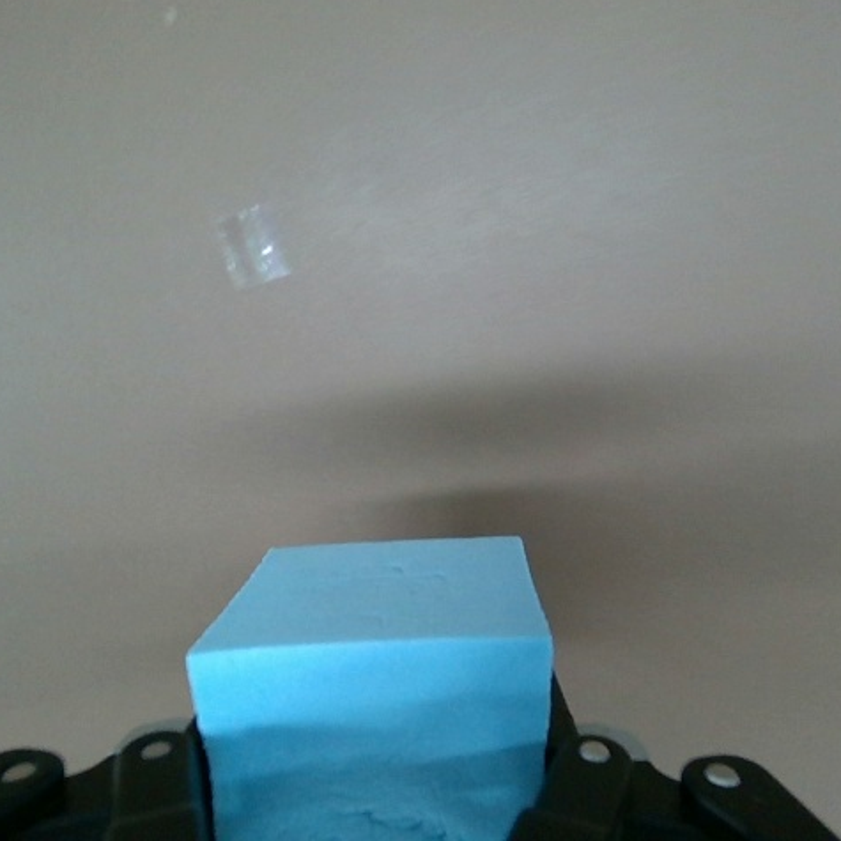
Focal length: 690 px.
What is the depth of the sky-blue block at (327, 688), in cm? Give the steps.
True size ≈ 6.1 cm
Opposite edges: (192, 688), (547, 688)
Size in pixels = 547 - 192 = 355 px
Depth = focal length · true size / size in pixels = 690 · 6.1 / 355 = 11.9 cm
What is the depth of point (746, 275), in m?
0.249
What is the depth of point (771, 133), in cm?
24.0
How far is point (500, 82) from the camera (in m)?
0.243
